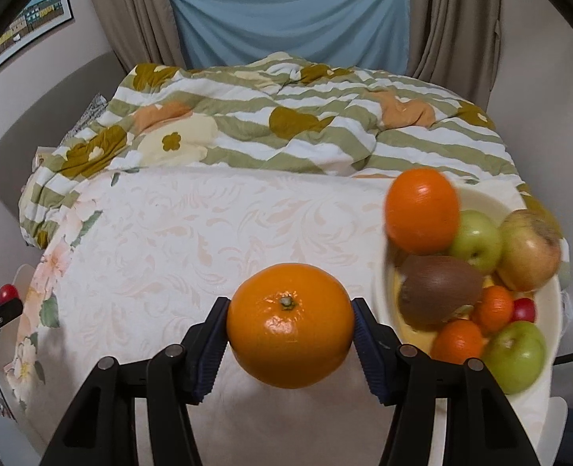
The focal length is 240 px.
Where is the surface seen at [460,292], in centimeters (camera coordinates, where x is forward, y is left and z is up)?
(11.4, -10.3, -3.4)

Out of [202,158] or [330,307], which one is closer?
[330,307]

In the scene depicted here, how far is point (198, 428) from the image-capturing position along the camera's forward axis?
12.5cm

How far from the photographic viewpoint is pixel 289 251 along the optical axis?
8.01 inches

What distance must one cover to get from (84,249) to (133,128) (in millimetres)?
725

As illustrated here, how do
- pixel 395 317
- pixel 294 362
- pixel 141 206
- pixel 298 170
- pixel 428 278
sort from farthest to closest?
pixel 298 170 → pixel 141 206 → pixel 395 317 → pixel 428 278 → pixel 294 362

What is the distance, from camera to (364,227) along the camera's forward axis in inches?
8.24

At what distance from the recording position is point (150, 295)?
0.629 ft

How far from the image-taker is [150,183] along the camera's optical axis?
284 millimetres

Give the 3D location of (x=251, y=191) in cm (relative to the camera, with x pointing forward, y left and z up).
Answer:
(24.9, 3.7, 4.4)

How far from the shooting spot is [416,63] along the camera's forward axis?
886 mm

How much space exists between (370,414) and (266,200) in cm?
20.7

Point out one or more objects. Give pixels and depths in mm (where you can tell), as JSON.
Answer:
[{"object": "yellow-red apple", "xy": [529, 251]}, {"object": "cloth", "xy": [193, 249], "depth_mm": 216}, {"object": "orange", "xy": [290, 325], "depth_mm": 85}, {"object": "kiwi", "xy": [438, 290], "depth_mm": 119}, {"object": "plate", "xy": [486, 205], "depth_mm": 177}]

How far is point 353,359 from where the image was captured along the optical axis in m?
0.148

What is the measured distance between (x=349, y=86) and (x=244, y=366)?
0.920 metres

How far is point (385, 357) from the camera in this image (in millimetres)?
69

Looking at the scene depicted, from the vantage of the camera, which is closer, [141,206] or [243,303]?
[243,303]

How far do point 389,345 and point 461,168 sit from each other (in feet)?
2.020
